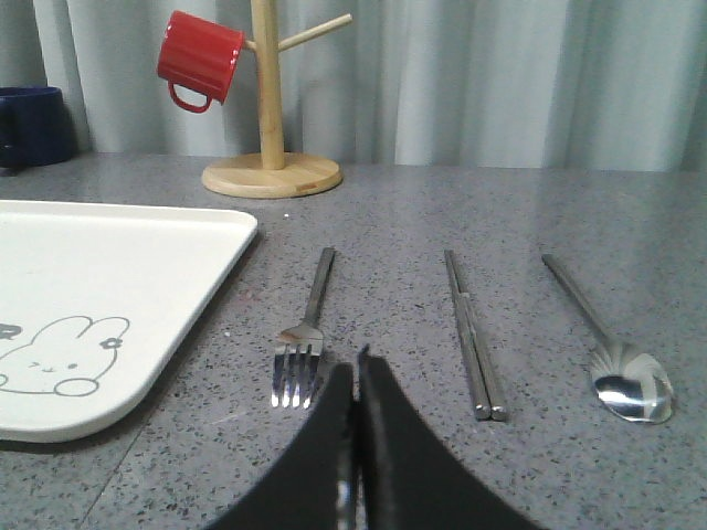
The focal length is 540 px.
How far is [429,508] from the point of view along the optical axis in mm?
64

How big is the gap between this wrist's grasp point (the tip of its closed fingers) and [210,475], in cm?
12.9

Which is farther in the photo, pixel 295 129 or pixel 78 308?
pixel 295 129

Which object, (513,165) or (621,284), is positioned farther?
(513,165)

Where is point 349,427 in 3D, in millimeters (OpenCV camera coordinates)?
(0, 28, 86)

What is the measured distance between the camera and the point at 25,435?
0.722 feet

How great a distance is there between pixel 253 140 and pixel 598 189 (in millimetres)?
404

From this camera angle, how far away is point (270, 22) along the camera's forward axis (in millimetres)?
531

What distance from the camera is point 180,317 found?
328 mm

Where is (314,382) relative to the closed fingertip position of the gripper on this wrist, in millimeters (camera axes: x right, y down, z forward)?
(-20, 31, 147)

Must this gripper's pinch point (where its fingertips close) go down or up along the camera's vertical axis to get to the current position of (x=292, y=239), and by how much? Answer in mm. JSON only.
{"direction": "up", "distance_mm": 43}

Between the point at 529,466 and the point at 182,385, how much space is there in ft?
0.535

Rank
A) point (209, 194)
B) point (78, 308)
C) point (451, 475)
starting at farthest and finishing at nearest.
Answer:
point (209, 194) → point (78, 308) → point (451, 475)

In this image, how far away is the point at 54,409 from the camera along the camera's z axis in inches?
9.83

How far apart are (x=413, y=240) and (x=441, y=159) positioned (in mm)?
249

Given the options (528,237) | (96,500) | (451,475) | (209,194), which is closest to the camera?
(451,475)

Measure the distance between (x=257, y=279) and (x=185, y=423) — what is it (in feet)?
0.471

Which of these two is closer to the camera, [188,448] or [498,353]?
[188,448]

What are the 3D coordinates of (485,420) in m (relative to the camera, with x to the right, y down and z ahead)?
(0.061, 0.076, 0.248)

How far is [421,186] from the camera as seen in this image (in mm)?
585

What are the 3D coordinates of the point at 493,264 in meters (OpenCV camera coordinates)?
(0.106, 0.009, 0.402)

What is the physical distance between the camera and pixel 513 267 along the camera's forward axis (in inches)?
15.62

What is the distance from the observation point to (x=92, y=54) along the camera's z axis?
64.8 centimetres

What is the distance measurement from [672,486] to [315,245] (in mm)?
284

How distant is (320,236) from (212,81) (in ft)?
0.654

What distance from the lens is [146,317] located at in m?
0.326

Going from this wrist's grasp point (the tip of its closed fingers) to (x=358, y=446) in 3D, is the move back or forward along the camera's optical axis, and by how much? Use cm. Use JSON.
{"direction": "back", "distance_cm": 3.0}
